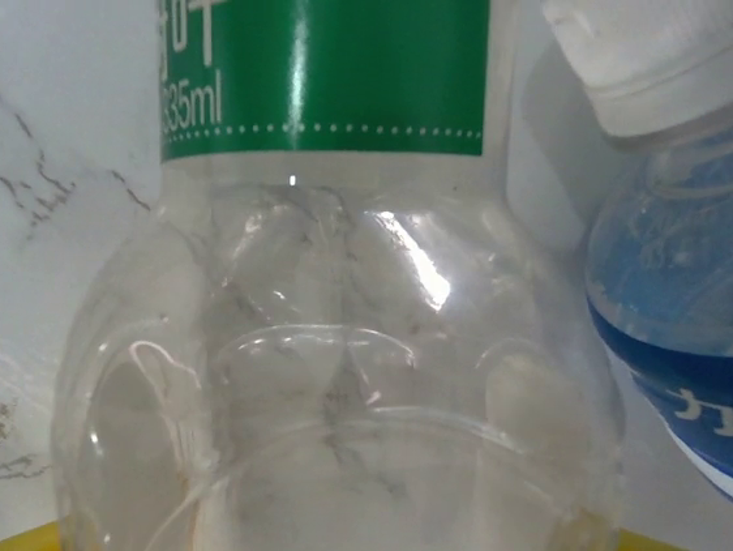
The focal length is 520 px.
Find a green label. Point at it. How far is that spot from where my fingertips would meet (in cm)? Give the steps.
Where the fingertips would meet: pixel (339, 516), depth ≈ 9.3 cm
Green label: pixel (262, 75), depth ≈ 7.7 cm
Ahead = object depth - fingertip depth = 7.7 - 9.3 = -1.6 cm
Right of the fingertips ≈ -1.2 cm
Down from the fingertips ≈ -7.3 cm
Total distance = √(ahead² + right² + down²) = √((-1.6)² + (-1.2)² + (-7.3)²) = 7.6 cm
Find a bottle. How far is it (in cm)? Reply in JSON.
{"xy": [338, 405], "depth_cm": 10.2}
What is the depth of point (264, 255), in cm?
9.3
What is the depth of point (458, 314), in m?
0.103
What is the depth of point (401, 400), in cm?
10.4
